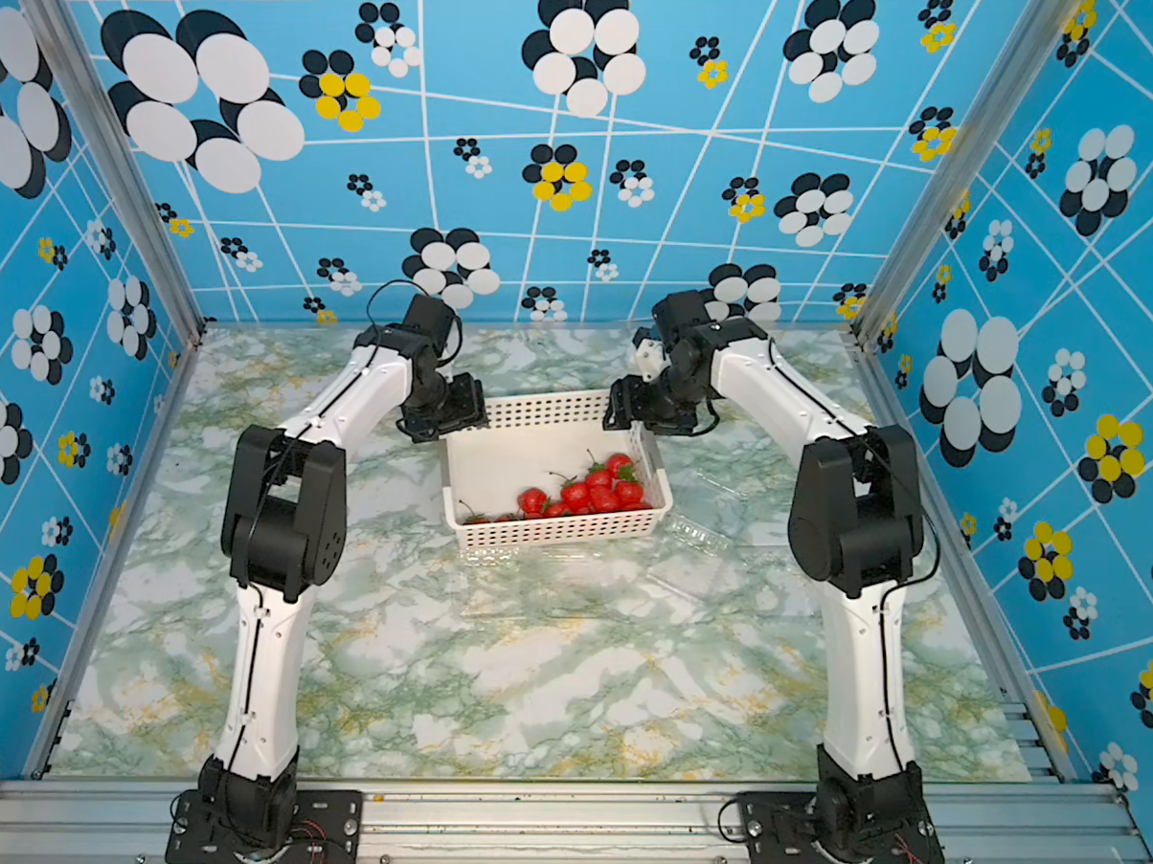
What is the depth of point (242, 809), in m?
0.65
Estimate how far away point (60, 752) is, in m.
0.81
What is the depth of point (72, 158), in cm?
92.5
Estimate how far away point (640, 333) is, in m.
0.98
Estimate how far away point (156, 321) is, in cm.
116.4
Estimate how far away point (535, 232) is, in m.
1.12
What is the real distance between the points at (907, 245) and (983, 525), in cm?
43.5
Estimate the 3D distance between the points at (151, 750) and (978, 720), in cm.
95.9
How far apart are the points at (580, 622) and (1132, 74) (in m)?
0.87
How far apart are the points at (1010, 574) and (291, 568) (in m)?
0.92
